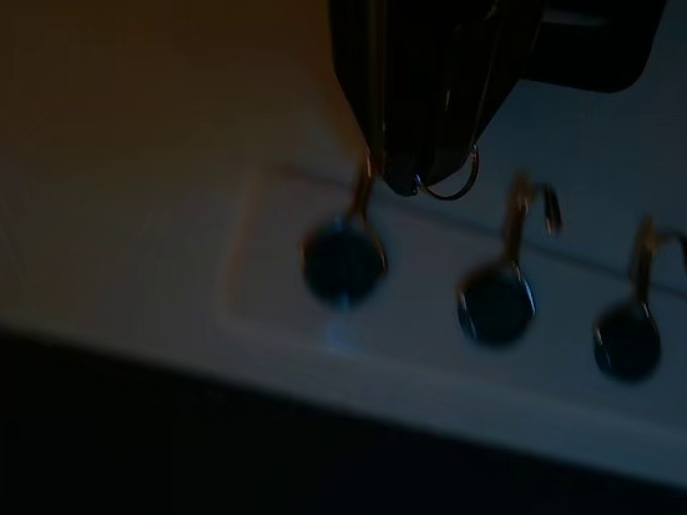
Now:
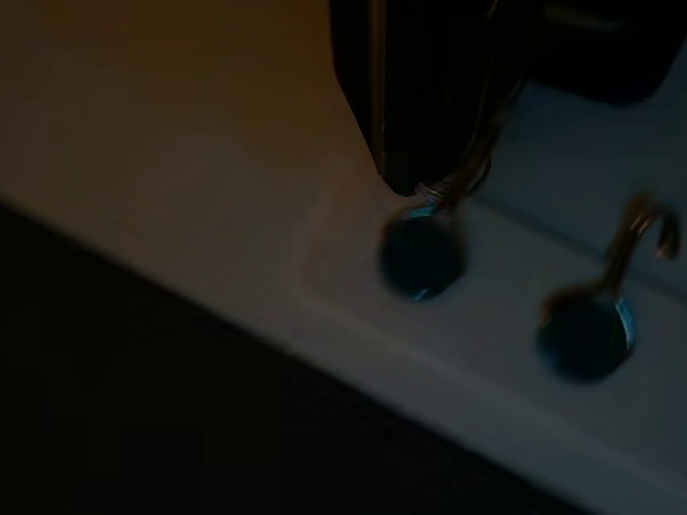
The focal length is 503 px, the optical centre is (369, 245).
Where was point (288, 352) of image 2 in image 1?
[228, 382]
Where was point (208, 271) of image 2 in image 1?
[127, 319]
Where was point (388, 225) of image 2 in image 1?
[309, 240]
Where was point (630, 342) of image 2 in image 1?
[534, 306]
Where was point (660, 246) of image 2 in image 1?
[544, 219]
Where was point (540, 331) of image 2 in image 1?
[459, 311]
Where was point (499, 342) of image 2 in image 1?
[426, 328]
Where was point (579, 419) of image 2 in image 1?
[503, 380]
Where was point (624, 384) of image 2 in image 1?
[534, 341]
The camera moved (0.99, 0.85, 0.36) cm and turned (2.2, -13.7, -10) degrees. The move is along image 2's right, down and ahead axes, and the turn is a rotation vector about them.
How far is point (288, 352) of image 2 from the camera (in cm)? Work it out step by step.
Match in image 1: (228, 382)
Lens distortion: small
With the camera's turn undone = (228, 382) rotated by (-2.2, 13.7, 10) degrees = (328, 381)
Parallax in x = 328 - 288 = 40 px
Pixels from centre = 328 - 369 = -41 px
Depth = (focal length * move right - pixels from centre * move ahead) / parallax = (503 * 0.99 - (-41) * 0.36) / 40 = (497.97 - (-14.76)) / 40 = 512.73 / 40 = 12.8 cm
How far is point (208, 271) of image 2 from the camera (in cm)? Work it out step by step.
Match in image 1: (127, 319)
Lens distortion: small
With the camera's turn undone = (127, 319) rotated by (-2.2, 13.7, 10) degrees = (251, 302)
Parallax in x = 251 - 208 = 43 px
Pixels from centre = 251 - 369 = -118 px
Depth = (focal length * move right - pixels from centre * move ahead) / parallax = (503 * 0.99 - (-118) * 0.36) / 43 = (497.97 - (-42.48)) / 43 = 540.45 / 43 = 12.6 cm
